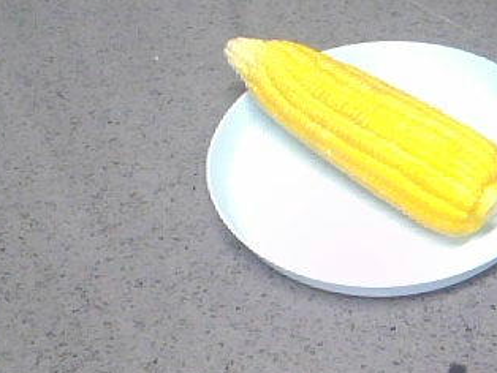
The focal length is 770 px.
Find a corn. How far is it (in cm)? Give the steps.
Pixel: (428, 165)
Edges: (340, 168), (388, 84)
Apparent size = √((388 − 340)² + (168 − 84)²) = 97 px
Actual size ≈ 4.8 cm
Distance from the camera = focal length × actual size / apparent size = 770 × 4.8 / 97 = 38.1 cm
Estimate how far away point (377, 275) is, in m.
0.368
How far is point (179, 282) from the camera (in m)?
0.383
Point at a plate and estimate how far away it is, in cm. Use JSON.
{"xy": [288, 204], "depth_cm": 40.4}
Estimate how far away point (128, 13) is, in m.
0.543
